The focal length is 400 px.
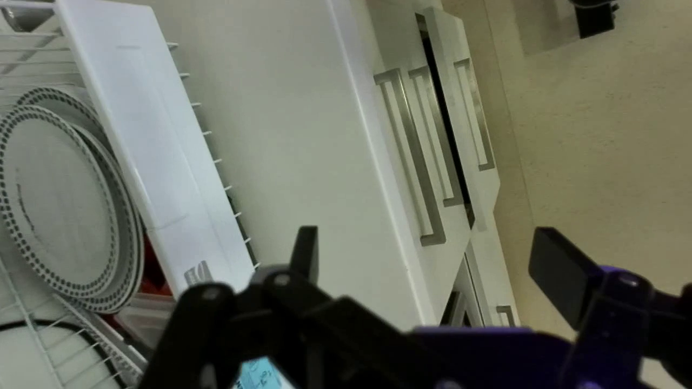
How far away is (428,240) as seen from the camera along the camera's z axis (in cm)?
53.5

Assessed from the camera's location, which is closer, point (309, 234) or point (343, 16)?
point (309, 234)

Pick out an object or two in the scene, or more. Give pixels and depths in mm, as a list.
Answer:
- drawer handle [416, 157]: 513 mm

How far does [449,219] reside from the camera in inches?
27.09

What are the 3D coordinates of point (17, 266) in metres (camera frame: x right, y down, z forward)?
(-0.528, 0.113, 0.631)

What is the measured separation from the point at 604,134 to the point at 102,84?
1.201 m

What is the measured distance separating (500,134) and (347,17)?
3.126ft

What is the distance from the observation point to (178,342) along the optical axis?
3.53 inches

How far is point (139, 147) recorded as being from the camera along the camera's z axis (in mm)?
378

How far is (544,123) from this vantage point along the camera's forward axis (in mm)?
1172

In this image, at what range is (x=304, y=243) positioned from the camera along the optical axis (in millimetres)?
140

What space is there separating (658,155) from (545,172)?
277 millimetres

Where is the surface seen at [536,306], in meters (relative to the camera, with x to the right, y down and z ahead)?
(0.647, 0.386, 1.374)

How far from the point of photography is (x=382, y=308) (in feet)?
1.536

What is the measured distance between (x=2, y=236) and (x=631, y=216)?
145.2cm

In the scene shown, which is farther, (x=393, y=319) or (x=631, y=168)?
(x=631, y=168)

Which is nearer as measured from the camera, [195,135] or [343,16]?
[343,16]

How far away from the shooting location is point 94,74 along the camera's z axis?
0.358 m
